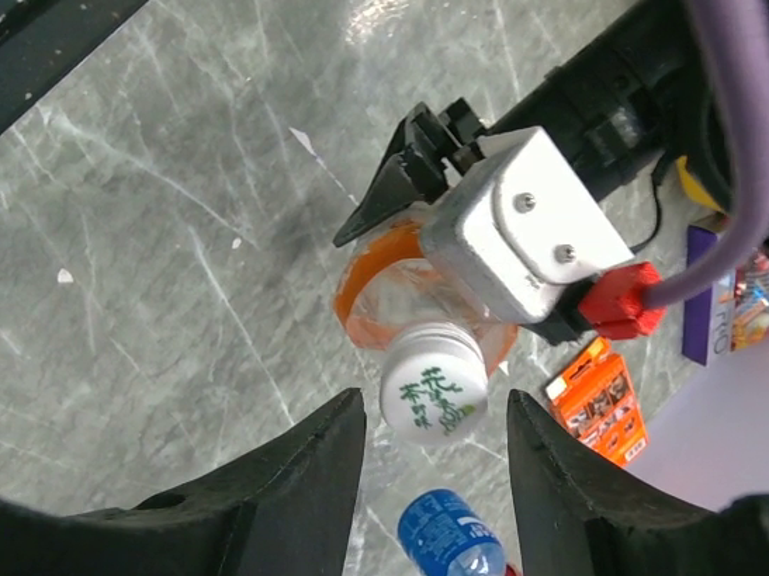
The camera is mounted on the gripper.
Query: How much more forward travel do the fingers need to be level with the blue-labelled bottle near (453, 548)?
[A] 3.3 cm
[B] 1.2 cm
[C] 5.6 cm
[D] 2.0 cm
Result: C
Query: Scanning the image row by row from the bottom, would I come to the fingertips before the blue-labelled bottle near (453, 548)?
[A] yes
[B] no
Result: B
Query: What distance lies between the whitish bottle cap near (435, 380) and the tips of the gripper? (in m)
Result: 0.006 m
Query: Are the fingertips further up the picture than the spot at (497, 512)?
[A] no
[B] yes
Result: B
